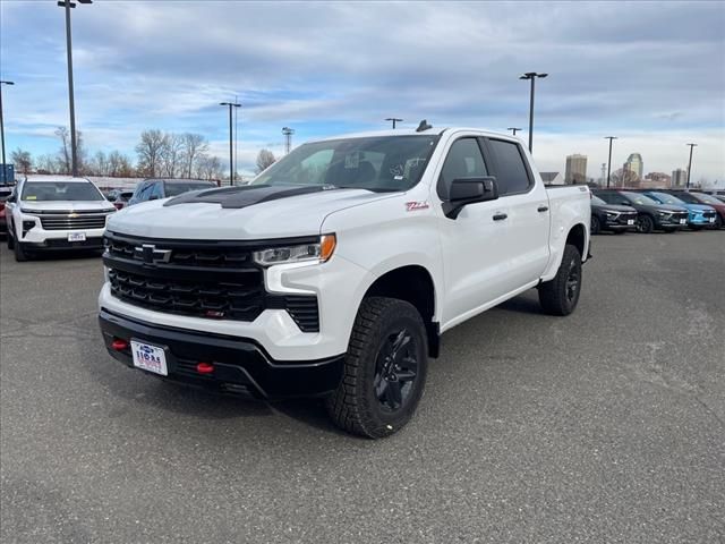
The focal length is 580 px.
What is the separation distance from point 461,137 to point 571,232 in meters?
2.46

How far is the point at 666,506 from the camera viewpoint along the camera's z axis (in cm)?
271

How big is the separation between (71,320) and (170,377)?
3910 mm

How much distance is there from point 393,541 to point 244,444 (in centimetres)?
123

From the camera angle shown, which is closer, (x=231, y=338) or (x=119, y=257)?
(x=231, y=338)

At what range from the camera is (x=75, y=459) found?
325 centimetres

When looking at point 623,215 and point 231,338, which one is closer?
point 231,338

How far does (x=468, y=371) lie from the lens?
15.1 ft

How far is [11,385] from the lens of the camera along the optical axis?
436 cm

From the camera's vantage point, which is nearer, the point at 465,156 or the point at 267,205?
the point at 267,205

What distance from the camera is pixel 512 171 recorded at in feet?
16.7

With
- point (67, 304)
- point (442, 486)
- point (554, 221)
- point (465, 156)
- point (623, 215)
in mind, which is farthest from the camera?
point (623, 215)

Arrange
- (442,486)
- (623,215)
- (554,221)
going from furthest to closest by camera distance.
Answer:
(623,215) > (554,221) > (442,486)

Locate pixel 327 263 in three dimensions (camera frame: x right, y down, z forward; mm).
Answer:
(-170, -42, 2857)

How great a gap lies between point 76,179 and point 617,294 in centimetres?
1141

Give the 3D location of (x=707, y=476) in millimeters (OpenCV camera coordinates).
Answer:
(1759, 1043, 2969)

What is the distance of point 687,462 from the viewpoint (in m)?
3.12

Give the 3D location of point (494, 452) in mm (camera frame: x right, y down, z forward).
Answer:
(739, 1011, 3258)

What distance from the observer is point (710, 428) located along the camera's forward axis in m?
3.53

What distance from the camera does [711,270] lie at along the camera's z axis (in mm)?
10273

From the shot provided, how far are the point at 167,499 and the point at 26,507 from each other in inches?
25.8

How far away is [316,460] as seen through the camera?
3.20 meters

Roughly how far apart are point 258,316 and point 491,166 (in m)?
2.67
